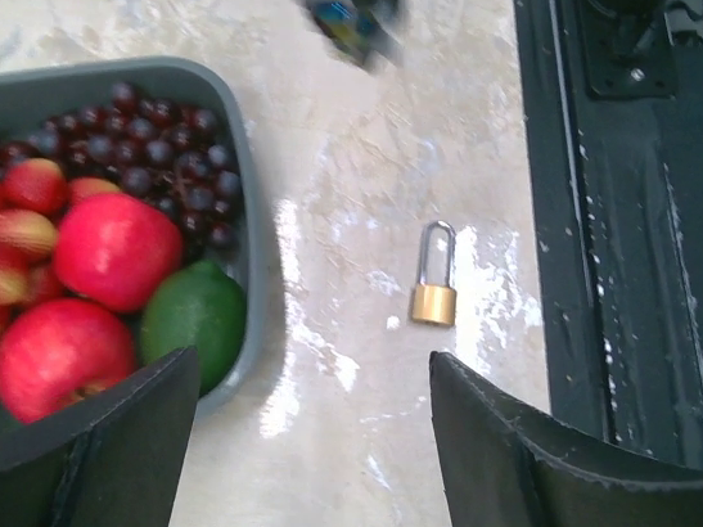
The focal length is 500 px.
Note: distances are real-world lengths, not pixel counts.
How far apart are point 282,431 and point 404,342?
0.341ft

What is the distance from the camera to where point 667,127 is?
1.320 feet

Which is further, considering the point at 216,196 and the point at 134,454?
the point at 216,196

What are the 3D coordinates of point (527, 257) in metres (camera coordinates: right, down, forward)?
(0.130, -0.004, 0.375)

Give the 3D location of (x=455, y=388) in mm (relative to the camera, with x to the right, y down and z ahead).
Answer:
(25, 30, 119)

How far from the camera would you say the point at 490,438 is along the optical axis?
9.3 centimetres

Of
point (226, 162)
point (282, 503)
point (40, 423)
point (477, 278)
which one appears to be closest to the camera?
point (40, 423)

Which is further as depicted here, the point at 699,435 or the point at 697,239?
the point at 697,239

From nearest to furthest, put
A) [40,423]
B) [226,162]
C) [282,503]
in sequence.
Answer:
[40,423], [282,503], [226,162]

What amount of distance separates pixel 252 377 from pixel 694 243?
0.34m

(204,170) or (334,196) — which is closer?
(204,170)

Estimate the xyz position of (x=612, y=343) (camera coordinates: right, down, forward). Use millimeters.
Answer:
(183, 56, 352)

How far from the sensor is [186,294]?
296 millimetres

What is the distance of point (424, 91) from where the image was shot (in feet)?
1.38

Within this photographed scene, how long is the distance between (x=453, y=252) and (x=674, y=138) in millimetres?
201

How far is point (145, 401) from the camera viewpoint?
103 mm

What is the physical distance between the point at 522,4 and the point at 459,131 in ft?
0.50

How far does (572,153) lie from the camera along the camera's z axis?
1.339 ft

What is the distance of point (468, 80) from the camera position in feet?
1.39

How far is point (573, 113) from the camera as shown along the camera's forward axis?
41.5 centimetres

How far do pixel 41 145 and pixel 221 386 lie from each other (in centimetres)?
22.8

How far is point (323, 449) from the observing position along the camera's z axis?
1.087 ft

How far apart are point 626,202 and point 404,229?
17.1cm
